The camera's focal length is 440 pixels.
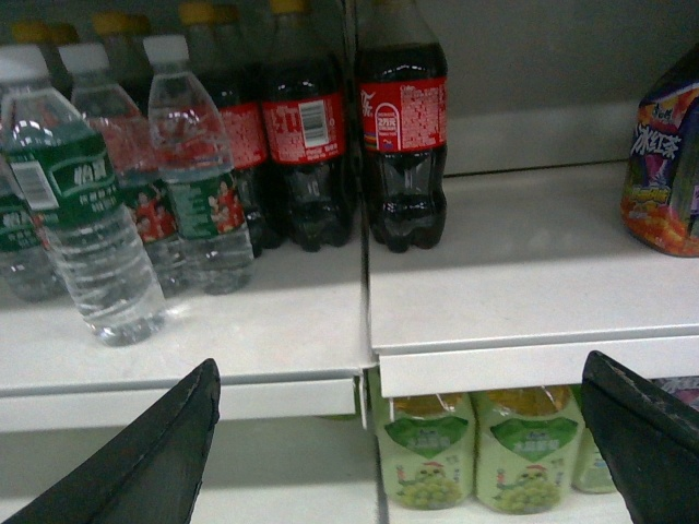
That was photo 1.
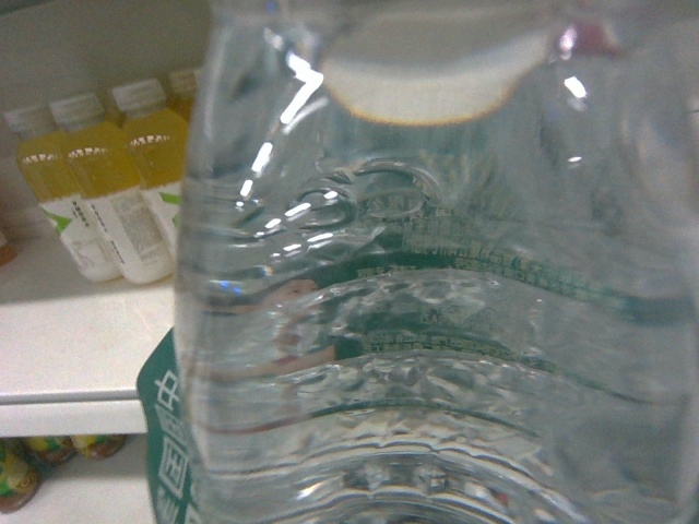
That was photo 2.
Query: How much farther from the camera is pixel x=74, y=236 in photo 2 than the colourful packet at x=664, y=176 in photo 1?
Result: 7.5 centimetres.
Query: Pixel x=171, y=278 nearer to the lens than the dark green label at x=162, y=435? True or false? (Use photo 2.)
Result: False.
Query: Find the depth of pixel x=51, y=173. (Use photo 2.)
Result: 41.3 centimetres.
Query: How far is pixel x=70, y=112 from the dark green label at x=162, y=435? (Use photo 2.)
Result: 37.8 centimetres.
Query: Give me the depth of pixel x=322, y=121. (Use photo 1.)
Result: 41.4 centimetres.
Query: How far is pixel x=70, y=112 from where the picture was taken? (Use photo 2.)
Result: 37.6 centimetres.
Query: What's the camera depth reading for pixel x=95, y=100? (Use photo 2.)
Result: 38.2 centimetres.
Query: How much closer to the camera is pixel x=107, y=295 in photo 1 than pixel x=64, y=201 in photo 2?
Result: 8.3 centimetres.
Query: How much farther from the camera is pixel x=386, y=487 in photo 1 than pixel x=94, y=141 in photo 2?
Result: 8.3 centimetres.
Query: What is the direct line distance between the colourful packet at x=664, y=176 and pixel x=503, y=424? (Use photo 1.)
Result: 25.4 centimetres.
